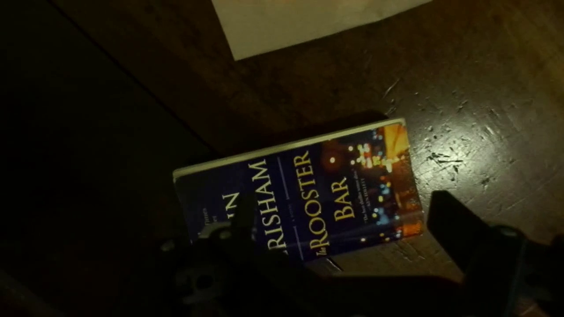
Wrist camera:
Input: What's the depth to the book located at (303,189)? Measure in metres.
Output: 0.26 m
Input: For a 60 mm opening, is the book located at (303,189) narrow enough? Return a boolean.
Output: false
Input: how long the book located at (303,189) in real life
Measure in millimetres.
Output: 188 mm
